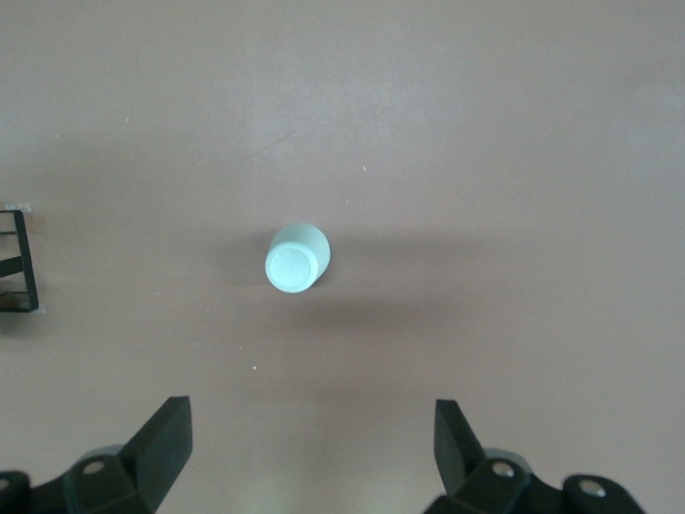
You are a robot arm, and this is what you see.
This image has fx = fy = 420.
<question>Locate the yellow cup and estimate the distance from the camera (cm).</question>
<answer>not in this picture</answer>
<question>Please tell me the depth of the spot at <84, 313> as seen from the camera.</question>
<answer>around 54.3 centimetres</answer>
<question>Estimate depth: the mint cup.</question>
<answer>around 43.5 centimetres</answer>
